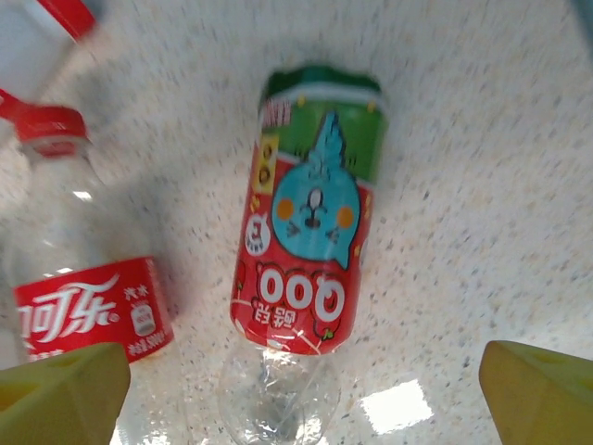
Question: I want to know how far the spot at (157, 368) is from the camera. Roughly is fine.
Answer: 0.21 metres

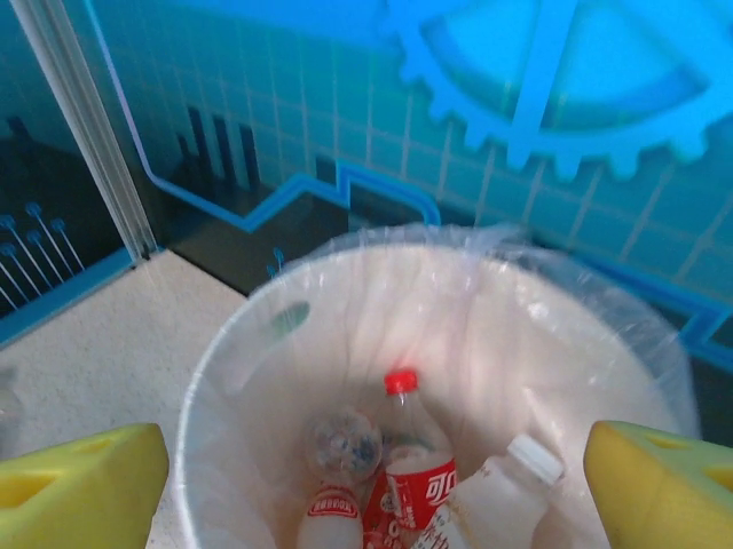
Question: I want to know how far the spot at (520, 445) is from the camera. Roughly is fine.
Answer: 0.34 metres

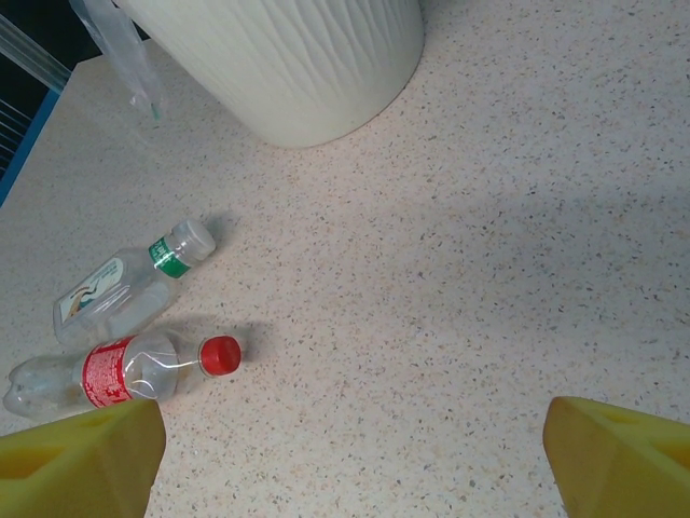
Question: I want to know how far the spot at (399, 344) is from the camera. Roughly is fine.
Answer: 0.31 metres

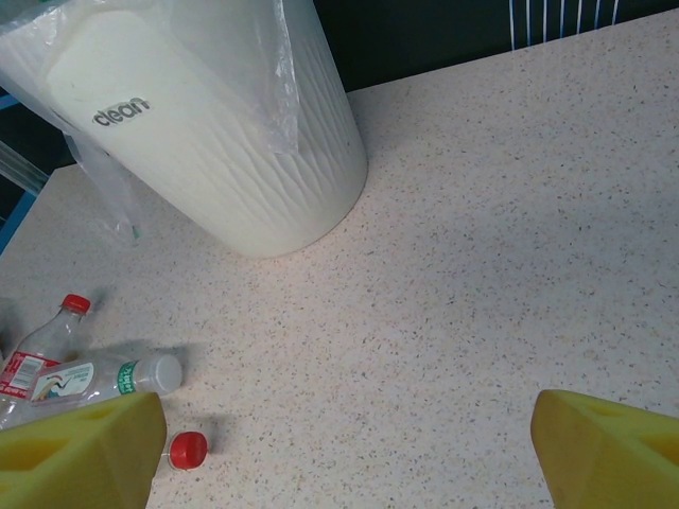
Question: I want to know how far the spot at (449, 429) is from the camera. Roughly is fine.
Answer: 0.32 metres

